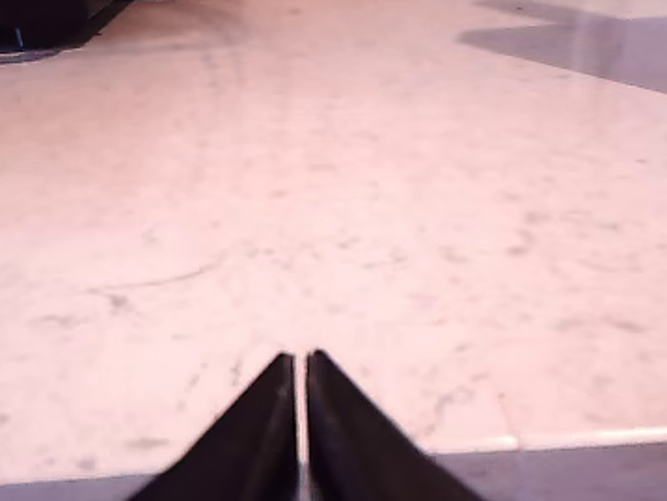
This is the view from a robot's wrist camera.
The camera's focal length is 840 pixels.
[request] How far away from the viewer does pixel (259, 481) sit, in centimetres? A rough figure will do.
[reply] 9 cm.
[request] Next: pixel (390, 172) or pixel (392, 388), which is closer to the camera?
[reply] Pixel (392, 388).
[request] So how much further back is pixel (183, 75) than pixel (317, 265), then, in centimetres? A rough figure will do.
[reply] 21 cm.
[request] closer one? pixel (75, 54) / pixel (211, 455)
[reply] Pixel (211, 455).
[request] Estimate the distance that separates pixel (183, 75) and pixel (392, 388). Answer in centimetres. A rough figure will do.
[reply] 29 cm.
